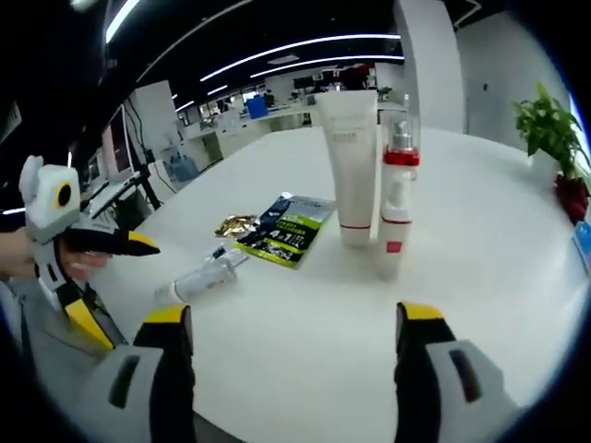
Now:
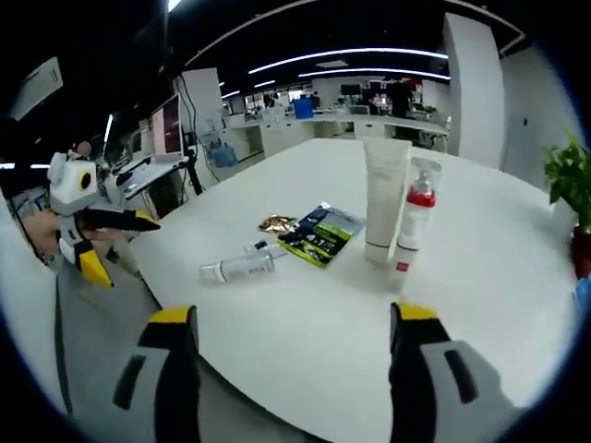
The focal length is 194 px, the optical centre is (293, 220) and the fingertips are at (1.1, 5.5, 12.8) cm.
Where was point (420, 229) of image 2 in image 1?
[409, 195]
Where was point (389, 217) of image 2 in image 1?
[363, 187]
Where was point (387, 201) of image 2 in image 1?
[357, 168]
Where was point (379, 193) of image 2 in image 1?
[344, 159]
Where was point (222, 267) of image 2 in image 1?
[177, 288]
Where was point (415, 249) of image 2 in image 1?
[406, 222]
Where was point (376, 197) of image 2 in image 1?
[342, 166]
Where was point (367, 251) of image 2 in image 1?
[343, 237]
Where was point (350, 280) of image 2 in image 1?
[329, 273]
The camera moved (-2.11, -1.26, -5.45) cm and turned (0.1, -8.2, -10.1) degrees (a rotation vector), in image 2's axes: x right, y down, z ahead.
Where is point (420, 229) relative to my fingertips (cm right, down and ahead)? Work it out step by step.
Match in image 1: (409, 195)
Lens distortion: too large to triangulate
Estimated depth ~ 17.9 cm
Right of the camera ~ 13.9 cm
Down from the camera ~ 1.0 cm
From the fingertips = (right, down, depth) - fingertips = (13.9, 1.0, 17.9) - (1.1, 5.5, 12.8) = (12.8, -4.5, 5.1) cm
Would the fingertips close on that exact spot? no
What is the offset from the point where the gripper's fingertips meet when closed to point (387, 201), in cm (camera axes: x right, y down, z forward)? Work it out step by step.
Match in image 1: (357, 168)
Lens distortion: small
Without the rotation = (357, 168) rotated by (-0.1, 8.2, 10.1) degrees = (398, 180)
Disparity in y = 180 - 201 = -21 px
Pixels from centre = 180 - 220 = -40 px
Depth = (focal length * move down - pixels from centre * move ahead) / disparity = (194 * (-1.26) - (-40) * (-5.45)) / (-21) = (-244.44 - 218) / (-21) = -462.44 / (-21) = 22.0 cm
Right of the camera ~ 11.6 cm
Down from the camera ~ -2.3 cm
From the fingertips = (right, down, depth) - fingertips = (11.6, -2.3, 22.0) - (1.1, 5.5, 12.8) = (10.5, -7.8, 9.2) cm
Would the fingertips close on that exact spot? no
